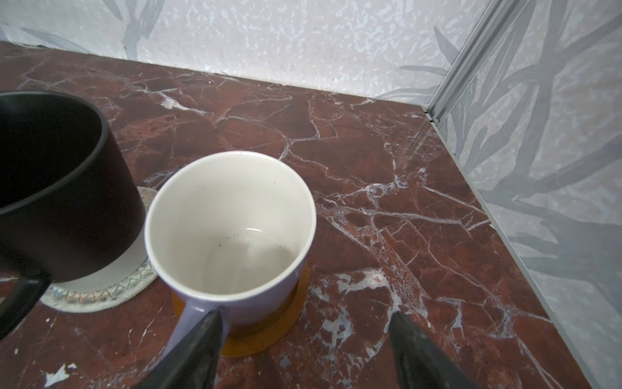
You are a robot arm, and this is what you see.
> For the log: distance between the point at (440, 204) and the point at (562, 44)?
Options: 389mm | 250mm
250mm
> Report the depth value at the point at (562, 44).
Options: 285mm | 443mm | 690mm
285mm
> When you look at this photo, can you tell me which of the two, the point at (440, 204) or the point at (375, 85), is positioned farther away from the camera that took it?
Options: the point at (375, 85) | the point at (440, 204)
the point at (375, 85)
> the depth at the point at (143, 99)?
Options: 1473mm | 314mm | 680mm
314mm
